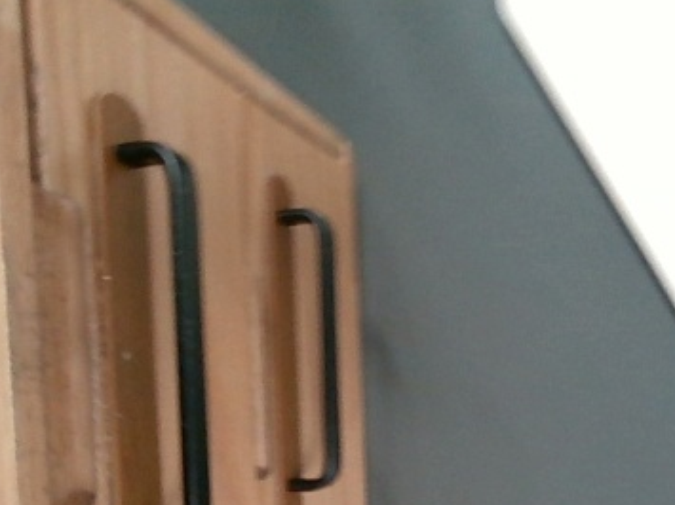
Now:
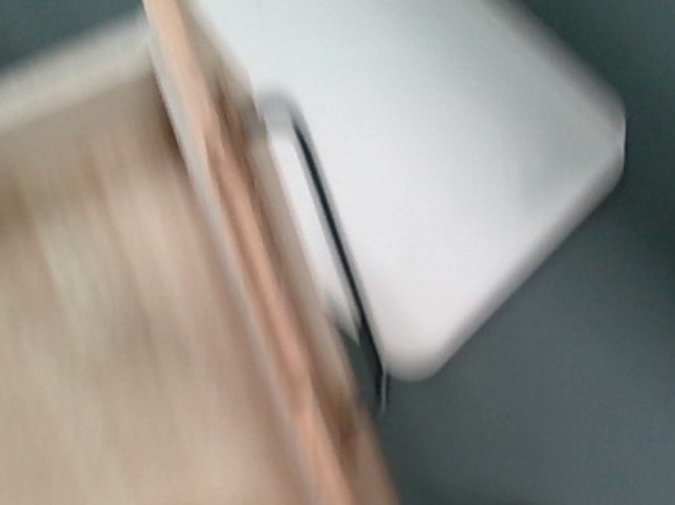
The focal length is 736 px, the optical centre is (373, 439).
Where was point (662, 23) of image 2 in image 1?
out of view
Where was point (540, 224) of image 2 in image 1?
out of view
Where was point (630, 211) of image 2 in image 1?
out of view
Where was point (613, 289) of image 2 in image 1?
out of view
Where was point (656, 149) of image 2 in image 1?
out of view
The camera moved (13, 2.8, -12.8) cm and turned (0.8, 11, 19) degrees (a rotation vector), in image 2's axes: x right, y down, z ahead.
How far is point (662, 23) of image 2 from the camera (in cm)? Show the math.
Match in image 1: out of view, so can't triangulate
Depth by eye ≈ 56.6 cm
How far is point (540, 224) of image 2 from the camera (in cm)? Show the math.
Match in image 1: out of view, so can't triangulate
Depth by eye ≈ 60.1 cm
